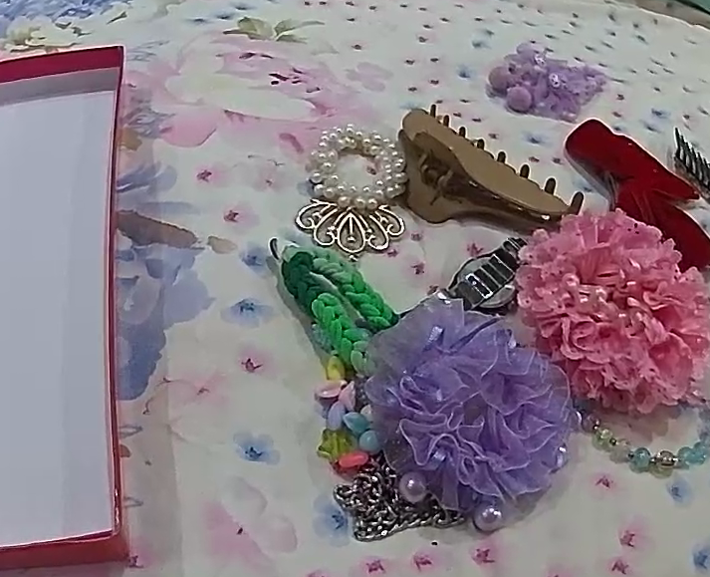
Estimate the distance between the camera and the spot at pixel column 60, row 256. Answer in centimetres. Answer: ~25.5 centimetres.
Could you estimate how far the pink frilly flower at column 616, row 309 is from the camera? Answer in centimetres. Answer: ~23.6 centimetres.
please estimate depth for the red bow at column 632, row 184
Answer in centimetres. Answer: ~32.5 centimetres.
